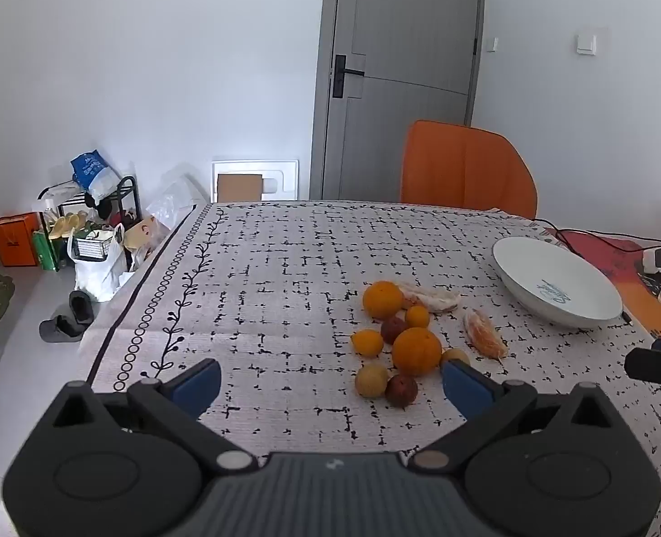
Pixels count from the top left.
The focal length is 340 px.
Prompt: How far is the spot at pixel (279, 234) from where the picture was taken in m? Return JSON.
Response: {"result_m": 0.47}

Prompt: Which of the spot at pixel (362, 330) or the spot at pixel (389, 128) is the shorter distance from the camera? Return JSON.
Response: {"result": "spot at pixel (362, 330)"}

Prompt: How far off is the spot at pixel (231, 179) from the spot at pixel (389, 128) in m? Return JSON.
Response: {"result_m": 0.88}

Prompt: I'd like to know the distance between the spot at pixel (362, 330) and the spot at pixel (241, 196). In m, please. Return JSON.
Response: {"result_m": 1.59}

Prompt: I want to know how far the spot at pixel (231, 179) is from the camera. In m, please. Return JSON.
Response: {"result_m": 1.68}

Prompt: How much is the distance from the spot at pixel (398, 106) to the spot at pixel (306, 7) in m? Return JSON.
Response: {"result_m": 0.73}

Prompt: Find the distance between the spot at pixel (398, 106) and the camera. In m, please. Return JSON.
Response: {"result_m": 1.63}

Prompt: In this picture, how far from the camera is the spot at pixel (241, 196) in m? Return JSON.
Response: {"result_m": 1.73}

